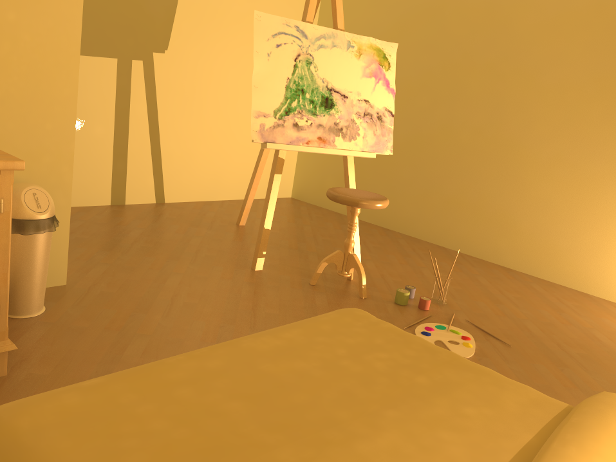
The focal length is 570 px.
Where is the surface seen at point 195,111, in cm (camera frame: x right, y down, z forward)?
(-92, -98, 465)

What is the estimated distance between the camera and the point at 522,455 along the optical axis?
112 centimetres

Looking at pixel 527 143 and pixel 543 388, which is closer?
pixel 543 388

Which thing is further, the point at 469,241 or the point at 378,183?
the point at 378,183

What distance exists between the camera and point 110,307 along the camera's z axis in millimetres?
2517

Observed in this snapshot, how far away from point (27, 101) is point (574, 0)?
3.51 metres

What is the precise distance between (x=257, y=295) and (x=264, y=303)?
0.11 meters

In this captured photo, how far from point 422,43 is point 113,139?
2572mm

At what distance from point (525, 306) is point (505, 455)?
2.54 m

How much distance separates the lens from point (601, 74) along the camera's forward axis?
151 inches

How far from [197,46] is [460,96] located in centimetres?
211

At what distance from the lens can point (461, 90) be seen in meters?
4.49

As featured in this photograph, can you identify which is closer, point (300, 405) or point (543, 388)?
point (300, 405)

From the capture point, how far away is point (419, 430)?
1154 millimetres

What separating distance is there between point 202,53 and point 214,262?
6.63 feet

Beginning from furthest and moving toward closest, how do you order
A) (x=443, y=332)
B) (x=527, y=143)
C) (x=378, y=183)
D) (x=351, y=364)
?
(x=378, y=183) > (x=527, y=143) > (x=443, y=332) > (x=351, y=364)

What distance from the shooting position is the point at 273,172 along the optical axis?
3.35 meters

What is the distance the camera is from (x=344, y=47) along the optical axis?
11.4 ft

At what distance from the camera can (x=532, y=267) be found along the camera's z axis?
423 cm

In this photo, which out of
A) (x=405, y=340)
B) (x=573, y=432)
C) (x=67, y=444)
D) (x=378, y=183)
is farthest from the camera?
(x=378, y=183)

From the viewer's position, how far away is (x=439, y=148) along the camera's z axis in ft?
15.3

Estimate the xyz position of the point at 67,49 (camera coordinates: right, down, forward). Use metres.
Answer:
(-1.02, -0.77, 2.40)

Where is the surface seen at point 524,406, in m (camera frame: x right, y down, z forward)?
(0.50, 0.40, 1.32)
